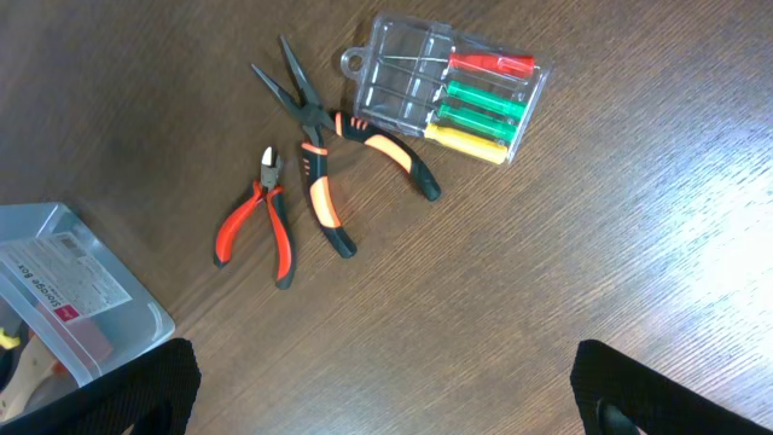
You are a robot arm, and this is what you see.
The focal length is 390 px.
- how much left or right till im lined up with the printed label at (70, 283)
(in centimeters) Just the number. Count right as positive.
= -24.4
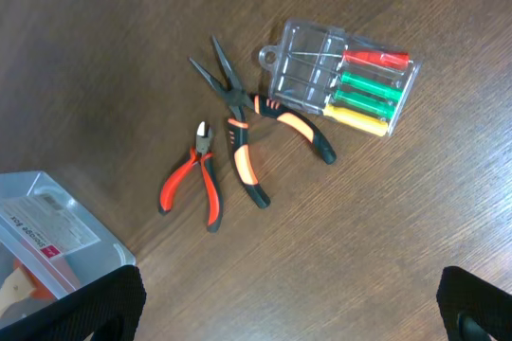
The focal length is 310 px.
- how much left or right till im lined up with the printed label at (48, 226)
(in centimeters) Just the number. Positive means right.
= -24.3
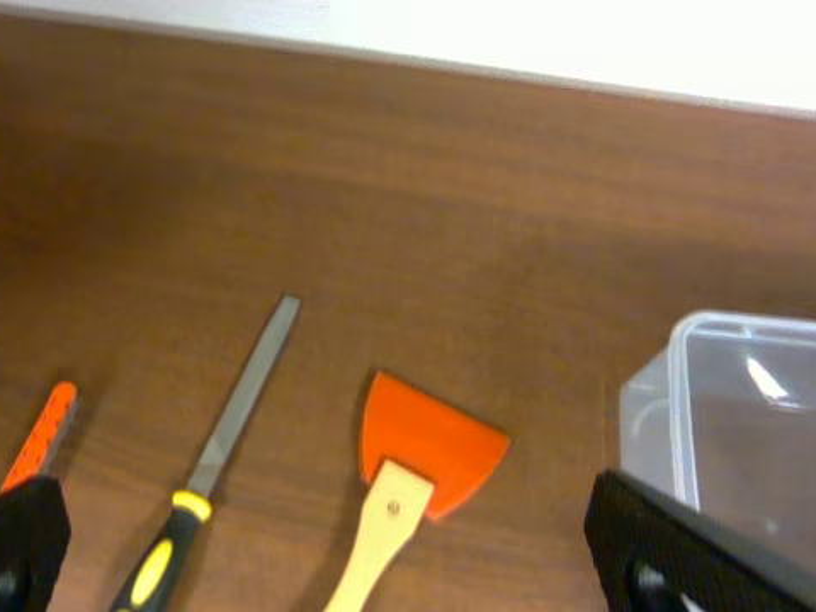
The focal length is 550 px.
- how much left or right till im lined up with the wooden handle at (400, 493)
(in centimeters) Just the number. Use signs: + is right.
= 4.3
